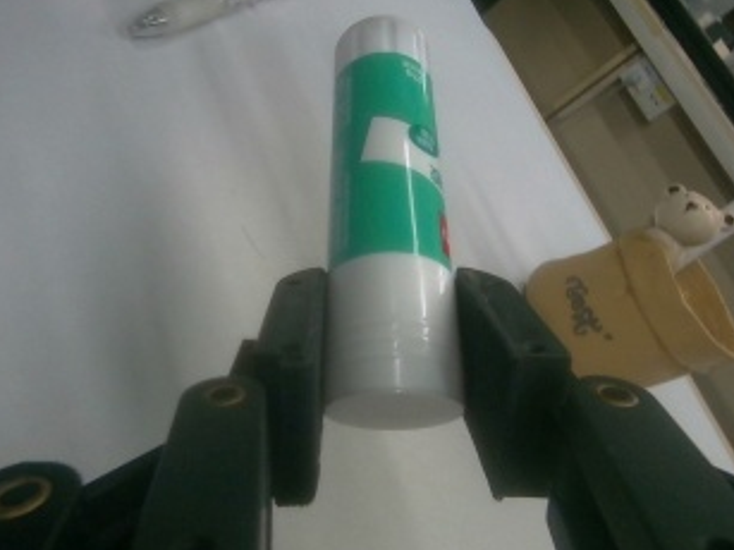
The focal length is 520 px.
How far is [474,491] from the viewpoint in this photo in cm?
20.0

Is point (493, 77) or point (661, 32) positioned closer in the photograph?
point (493, 77)

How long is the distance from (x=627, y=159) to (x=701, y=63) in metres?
0.451

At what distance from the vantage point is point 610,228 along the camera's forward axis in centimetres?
157.3

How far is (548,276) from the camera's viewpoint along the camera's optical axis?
0.290 meters

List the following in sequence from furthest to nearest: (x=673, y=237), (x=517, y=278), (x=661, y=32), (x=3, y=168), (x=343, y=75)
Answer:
(x=661, y=32)
(x=517, y=278)
(x=673, y=237)
(x=3, y=168)
(x=343, y=75)

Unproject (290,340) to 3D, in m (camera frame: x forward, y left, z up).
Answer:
(0.071, 0.011, -0.009)

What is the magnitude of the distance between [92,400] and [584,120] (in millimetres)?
1674

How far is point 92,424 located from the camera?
0.121 m

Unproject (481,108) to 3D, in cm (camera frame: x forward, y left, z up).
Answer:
(42.3, -9.2, 13.4)

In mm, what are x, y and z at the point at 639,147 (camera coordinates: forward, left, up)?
(1473, -755, 355)

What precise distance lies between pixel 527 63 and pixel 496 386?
5.834 feet

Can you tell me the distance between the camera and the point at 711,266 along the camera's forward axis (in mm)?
1451

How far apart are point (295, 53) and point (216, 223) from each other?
134 mm

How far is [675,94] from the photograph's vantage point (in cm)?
133.8

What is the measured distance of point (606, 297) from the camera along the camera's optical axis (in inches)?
10.25

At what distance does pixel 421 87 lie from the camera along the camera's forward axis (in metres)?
0.104

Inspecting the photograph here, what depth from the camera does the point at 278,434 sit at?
69 mm

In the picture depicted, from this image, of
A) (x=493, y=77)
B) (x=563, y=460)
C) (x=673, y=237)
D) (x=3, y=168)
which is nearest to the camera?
(x=563, y=460)

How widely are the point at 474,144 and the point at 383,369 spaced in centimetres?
32.8

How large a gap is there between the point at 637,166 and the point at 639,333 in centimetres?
142.5

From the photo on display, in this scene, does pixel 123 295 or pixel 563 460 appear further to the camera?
pixel 123 295

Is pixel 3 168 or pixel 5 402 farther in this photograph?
pixel 3 168
